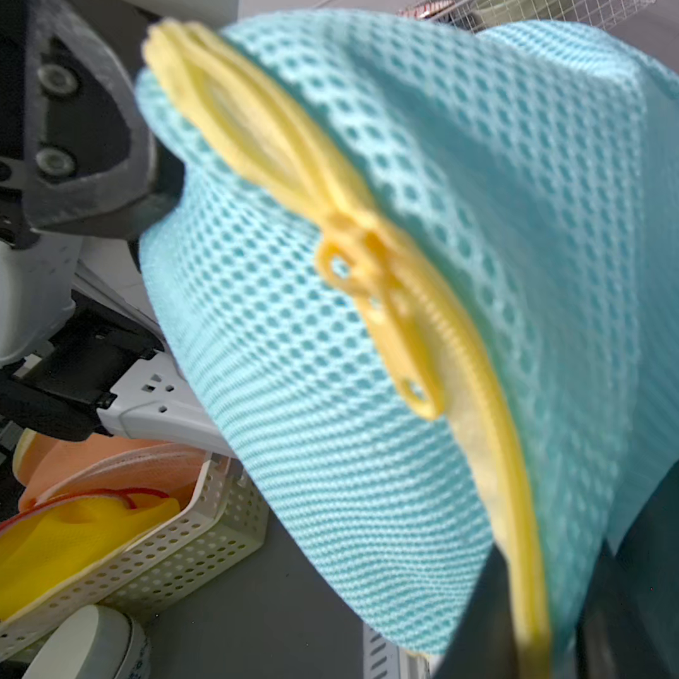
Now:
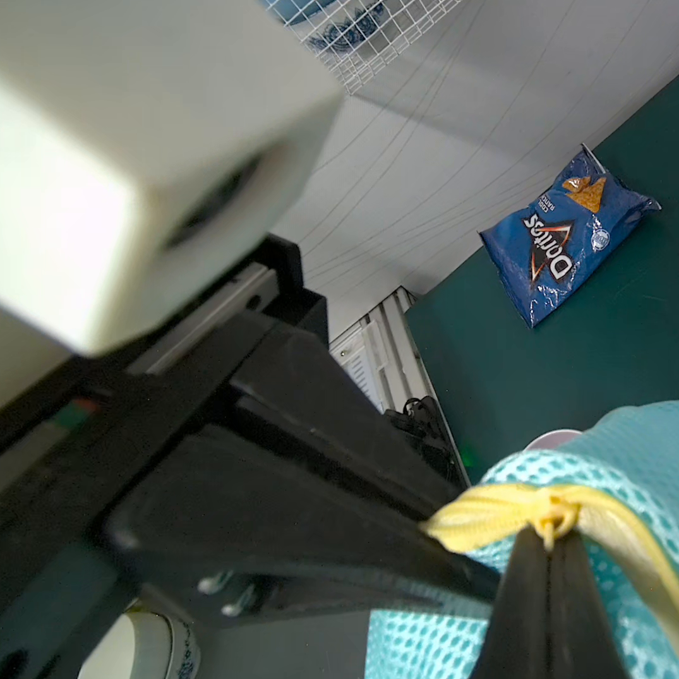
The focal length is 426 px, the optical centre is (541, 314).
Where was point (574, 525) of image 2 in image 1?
moved
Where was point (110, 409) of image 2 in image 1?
moved
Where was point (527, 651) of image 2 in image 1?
on the gripper
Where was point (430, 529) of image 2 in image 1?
moved
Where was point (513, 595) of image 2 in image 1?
on the gripper
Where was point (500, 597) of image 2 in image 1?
on the gripper
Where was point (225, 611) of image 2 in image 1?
moved
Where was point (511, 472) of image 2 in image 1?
moved
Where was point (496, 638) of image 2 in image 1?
on the gripper
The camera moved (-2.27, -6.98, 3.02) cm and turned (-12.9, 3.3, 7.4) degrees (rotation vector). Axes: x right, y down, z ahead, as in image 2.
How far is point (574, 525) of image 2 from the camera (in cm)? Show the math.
In image 1: it moved, so can't triangulate
Estimated depth ≈ 9.3 cm
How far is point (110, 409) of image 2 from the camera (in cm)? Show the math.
In image 1: it moved, so can't triangulate
Estimated depth ≈ 8.1 cm
